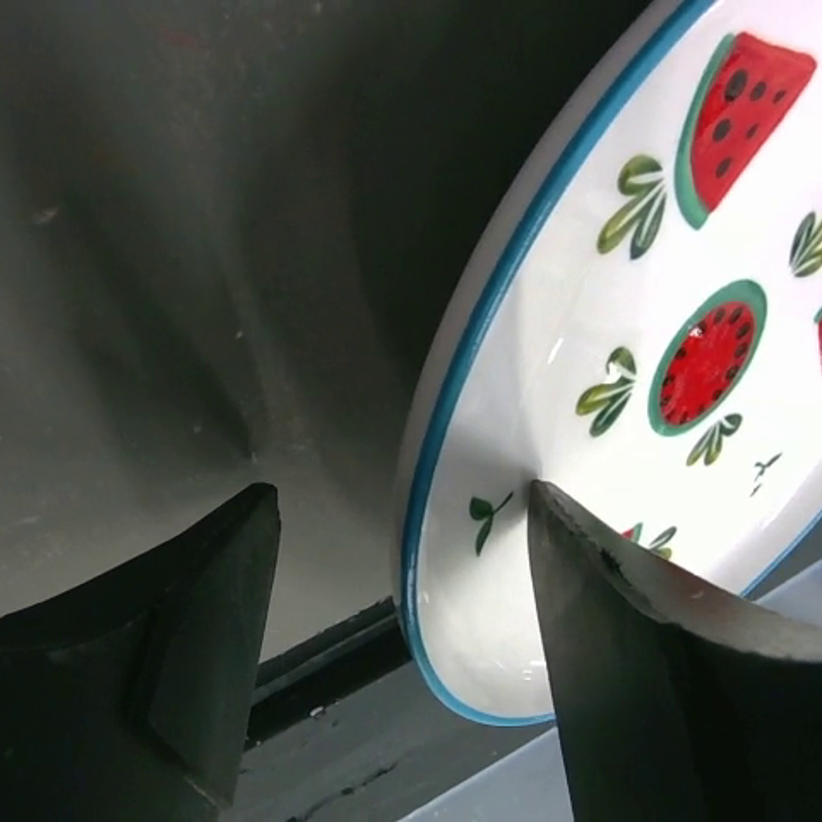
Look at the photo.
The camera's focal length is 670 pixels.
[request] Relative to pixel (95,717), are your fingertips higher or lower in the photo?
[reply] The fingertips are higher in the photo.
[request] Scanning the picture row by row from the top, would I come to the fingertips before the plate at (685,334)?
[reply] No.
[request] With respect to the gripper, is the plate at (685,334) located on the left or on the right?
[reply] right
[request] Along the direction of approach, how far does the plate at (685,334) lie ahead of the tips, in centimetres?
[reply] The plate at (685,334): 3 centimetres.
